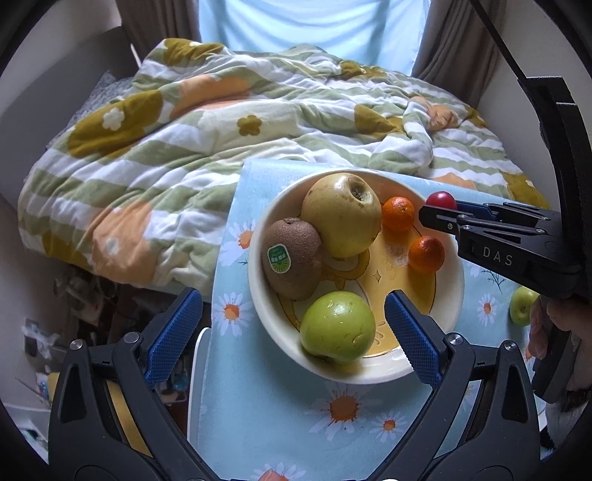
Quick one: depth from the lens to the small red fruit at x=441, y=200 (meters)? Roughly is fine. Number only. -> 0.17
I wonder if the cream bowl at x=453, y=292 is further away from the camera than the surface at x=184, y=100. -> no
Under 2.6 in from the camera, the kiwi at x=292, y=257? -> no
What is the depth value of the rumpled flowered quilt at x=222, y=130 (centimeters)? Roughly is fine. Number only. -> 54
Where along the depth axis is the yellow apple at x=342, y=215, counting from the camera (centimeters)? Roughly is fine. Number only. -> 17
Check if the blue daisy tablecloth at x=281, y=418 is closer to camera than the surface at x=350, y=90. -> yes
